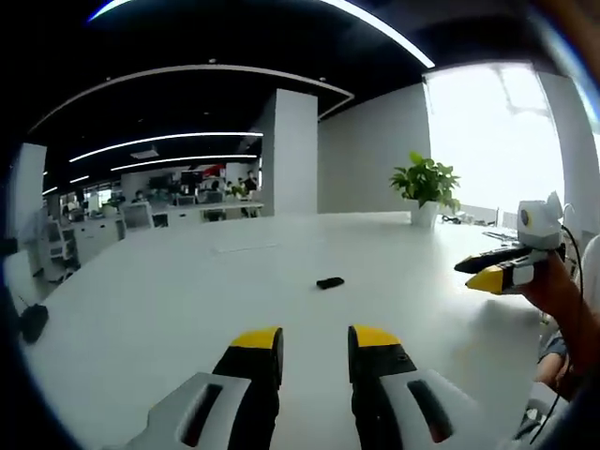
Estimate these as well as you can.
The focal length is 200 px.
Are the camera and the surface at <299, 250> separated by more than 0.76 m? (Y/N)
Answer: N.
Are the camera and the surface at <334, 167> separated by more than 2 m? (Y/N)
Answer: Y.
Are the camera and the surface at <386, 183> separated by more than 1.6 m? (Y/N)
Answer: Y.
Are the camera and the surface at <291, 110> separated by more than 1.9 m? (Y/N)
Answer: Y.
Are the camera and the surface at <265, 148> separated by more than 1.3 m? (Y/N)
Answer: Y.
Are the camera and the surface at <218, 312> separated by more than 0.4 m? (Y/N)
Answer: N.
